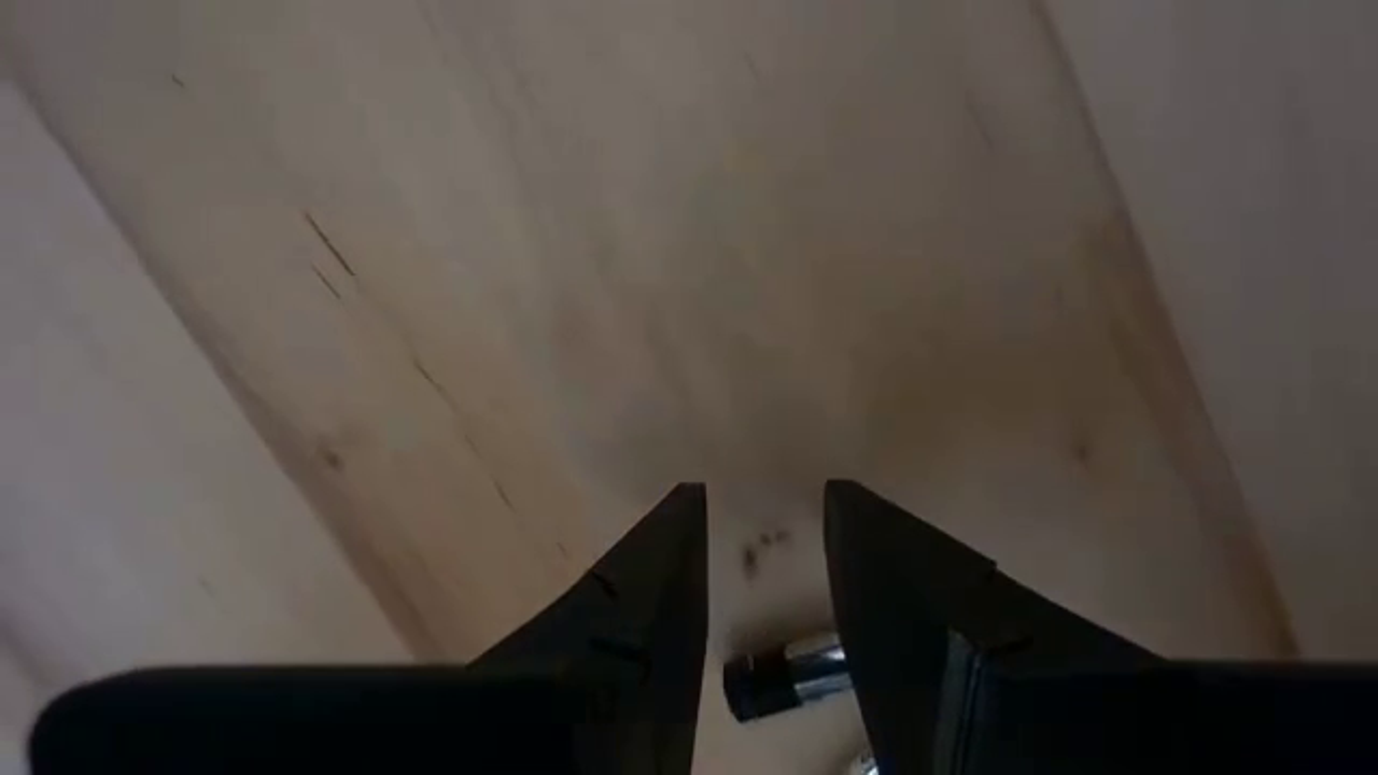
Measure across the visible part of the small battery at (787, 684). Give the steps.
Real size ≈ 1.0 cm
Edges: (776, 646), (794, 706)
Apparent size = sqrt((794 - 776)^2 + (706 - 646)^2) = 63 px
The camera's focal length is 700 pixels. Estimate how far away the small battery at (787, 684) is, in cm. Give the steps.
Distance = focal length * real size / apparent size = 700 * 1.0 / 63 = 11.1 cm
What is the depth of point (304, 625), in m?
0.13
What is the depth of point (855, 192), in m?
0.10
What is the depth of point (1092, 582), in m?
0.11
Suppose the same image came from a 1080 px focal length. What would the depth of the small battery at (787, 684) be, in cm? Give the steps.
Distance = focal length * real size / apparent size = 1080 * 1.0 / 63 = 17.1 cm
